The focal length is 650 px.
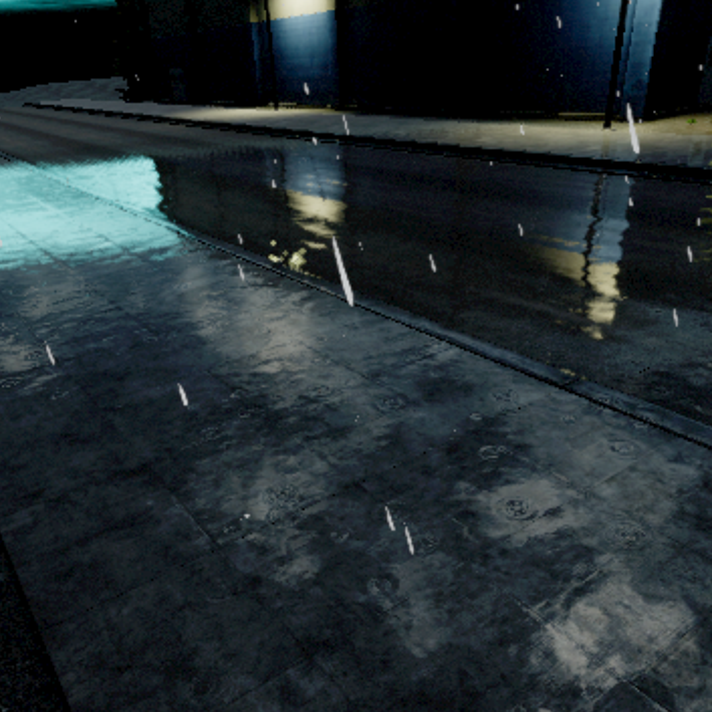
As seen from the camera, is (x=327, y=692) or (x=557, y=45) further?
(x=557, y=45)

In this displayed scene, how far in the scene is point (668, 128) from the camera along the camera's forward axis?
24.8 m

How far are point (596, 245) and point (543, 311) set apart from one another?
11.8 feet

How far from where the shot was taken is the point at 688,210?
13.9m

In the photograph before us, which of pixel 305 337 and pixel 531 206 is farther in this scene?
pixel 531 206

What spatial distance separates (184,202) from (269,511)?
14.6 meters

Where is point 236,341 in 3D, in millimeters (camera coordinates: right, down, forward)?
(-1485, -147, 7970)

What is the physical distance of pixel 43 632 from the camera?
12.4 ft

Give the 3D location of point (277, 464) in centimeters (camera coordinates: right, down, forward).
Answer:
(-68, 94, 542)

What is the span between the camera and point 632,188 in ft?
53.3

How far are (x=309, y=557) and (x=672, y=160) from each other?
1717 centimetres

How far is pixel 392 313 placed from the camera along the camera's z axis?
8.53 metres

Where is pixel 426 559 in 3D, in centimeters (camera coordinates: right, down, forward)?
(47, 139, 428)

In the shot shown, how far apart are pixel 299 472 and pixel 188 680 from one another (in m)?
2.10

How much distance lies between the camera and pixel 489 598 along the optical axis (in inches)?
155

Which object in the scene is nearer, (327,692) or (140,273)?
(327,692)

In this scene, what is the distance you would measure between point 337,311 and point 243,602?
5.28 metres

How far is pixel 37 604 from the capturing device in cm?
400

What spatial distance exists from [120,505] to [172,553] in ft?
2.71

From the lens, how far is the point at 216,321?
8642 millimetres

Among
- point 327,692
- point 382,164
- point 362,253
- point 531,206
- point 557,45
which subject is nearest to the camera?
point 327,692

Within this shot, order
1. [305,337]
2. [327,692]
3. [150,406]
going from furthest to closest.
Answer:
[305,337] > [150,406] > [327,692]

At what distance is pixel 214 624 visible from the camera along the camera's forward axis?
3.80m
